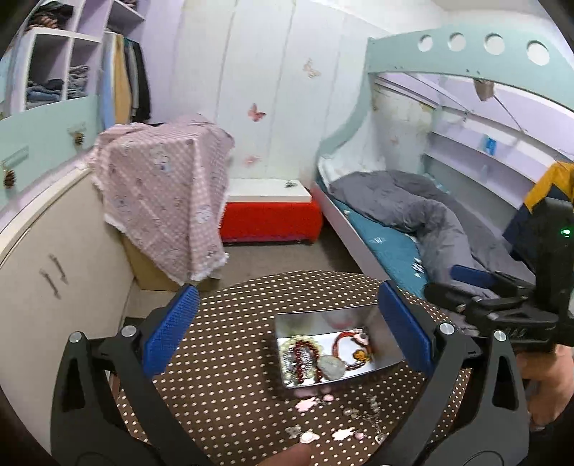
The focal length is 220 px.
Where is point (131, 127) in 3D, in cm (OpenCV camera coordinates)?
(-75.6, -45.5, 79.6)

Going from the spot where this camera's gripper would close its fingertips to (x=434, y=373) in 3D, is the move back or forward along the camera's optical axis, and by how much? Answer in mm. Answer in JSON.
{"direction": "back", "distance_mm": 88}

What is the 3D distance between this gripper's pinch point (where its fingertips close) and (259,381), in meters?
0.186

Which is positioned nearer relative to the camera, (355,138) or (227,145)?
(227,145)

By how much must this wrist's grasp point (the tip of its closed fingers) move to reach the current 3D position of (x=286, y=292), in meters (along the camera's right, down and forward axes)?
(-0.003, 0.082, 0.222)

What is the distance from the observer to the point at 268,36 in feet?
3.594

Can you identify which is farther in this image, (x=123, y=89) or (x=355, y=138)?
(x=355, y=138)

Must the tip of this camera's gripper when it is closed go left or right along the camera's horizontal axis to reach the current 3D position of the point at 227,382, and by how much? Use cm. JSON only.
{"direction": "left", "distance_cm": 7.3}

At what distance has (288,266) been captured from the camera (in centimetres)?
143.4

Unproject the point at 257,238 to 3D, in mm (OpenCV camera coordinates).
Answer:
(-207, 114, 1491)

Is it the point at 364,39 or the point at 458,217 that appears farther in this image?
the point at 364,39

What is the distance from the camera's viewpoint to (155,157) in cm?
72.0

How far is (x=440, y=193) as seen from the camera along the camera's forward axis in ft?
4.381

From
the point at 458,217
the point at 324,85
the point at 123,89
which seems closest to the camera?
the point at 123,89

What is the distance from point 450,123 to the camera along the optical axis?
1.492 m

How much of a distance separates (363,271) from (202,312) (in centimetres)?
93.7

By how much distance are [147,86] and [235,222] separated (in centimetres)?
105.5

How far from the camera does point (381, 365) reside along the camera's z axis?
23.0 cm

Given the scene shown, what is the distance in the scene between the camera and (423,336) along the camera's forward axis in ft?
0.205

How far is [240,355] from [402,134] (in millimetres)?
2046

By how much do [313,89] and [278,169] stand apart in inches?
25.88

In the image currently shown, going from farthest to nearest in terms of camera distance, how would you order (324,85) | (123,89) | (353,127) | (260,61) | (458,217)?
(353,127) > (324,85) > (260,61) > (458,217) > (123,89)

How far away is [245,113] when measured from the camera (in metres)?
1.368

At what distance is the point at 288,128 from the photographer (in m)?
1.495

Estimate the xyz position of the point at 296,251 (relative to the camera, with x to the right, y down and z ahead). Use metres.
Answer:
(0.061, 0.212, 1.575)

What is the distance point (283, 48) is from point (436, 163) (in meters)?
1.694

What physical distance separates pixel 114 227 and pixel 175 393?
93.9 cm
